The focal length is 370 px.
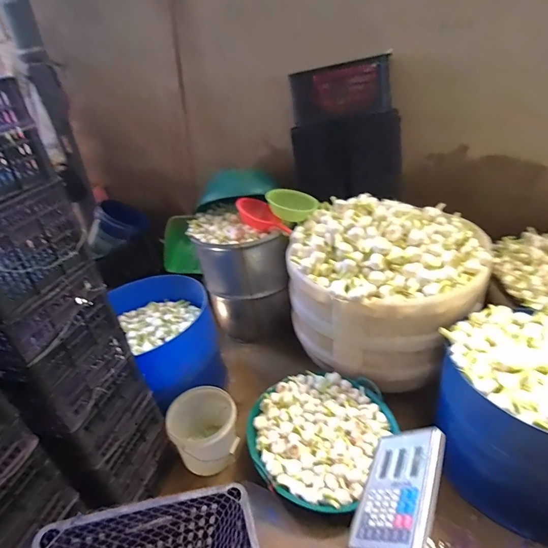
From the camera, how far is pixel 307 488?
3.858 feet

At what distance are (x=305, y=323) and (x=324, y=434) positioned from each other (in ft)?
1.667

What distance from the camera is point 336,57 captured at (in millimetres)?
2235

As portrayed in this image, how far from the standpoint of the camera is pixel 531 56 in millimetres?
1666

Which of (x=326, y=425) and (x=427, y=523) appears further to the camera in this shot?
(x=326, y=425)

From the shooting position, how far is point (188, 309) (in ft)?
6.313

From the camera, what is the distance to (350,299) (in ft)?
4.412

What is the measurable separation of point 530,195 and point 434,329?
111.1cm

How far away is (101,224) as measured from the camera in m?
2.569

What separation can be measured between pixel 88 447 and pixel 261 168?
1.943 m

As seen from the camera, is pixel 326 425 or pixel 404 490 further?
pixel 326 425

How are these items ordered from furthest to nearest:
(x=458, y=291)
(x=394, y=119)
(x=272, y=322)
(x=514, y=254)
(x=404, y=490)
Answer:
(x=272, y=322), (x=514, y=254), (x=394, y=119), (x=458, y=291), (x=404, y=490)

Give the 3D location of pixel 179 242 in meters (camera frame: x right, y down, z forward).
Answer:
(-0.676, -0.228, 2.618)

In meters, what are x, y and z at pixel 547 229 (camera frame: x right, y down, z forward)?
(1.483, -0.241, 1.978)

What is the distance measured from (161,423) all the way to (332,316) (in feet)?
2.555

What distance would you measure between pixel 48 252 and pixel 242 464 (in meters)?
1.073

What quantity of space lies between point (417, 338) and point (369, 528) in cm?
86.1

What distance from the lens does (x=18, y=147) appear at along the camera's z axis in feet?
2.772

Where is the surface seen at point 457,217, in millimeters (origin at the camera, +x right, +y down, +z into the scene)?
(815, -249, 1621)

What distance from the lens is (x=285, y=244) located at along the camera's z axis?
1799mm

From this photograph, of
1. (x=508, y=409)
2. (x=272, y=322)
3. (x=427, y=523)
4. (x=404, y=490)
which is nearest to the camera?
(x=427, y=523)

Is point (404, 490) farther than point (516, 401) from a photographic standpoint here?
No

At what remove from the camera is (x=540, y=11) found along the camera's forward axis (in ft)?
5.152
